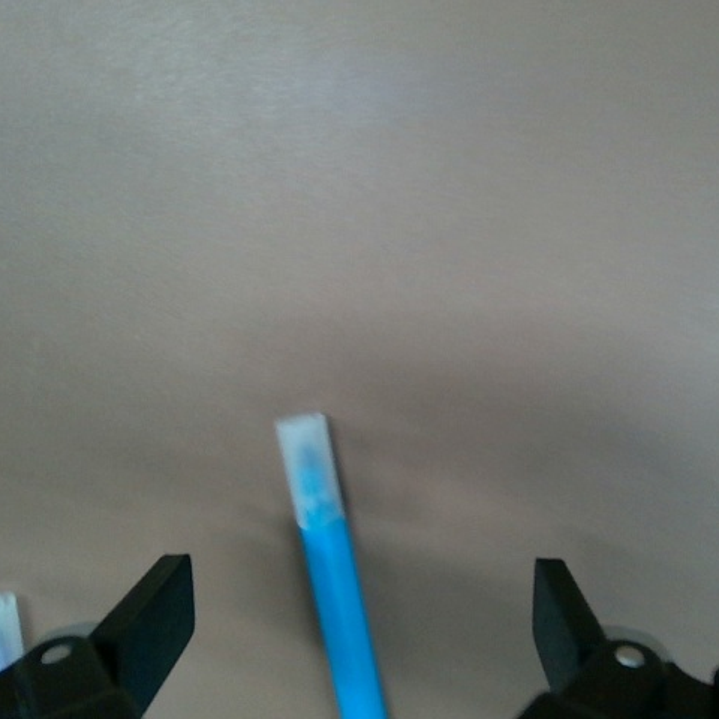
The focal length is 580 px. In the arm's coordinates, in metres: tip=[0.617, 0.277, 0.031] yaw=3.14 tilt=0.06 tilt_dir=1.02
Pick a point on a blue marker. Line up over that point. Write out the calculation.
Blue marker: pixel (333, 592)
Going straight down, the gripper lands at: (378, 521)
Error right in the picture ≈ -0.015 m
Error up in the picture ≈ -0.021 m
Picture right, in the arm's axes = (cos(yaw), sin(yaw)) = (cos(3.14), sin(3.14)) = (-1.000, 0.002)
Picture up, in the arm's axes = (-sin(yaw), cos(yaw)) = (-0.002, -1.000)
Move = error right · picture right + error up · picture up = -0.015 · (-1.000, 0.002) + (-0.021) · (-0.002, -1.000) = (0.015, 0.021) m
Target = tip + move = (0.617, 0.277) + (0.015, 0.021) = (0.632, 0.298) m
Distance to move = √(0.015² + 0.021²) = 0.026 m
Lined up before the move (within 0.02 m)? 0.026 ≥ 0.02, so no
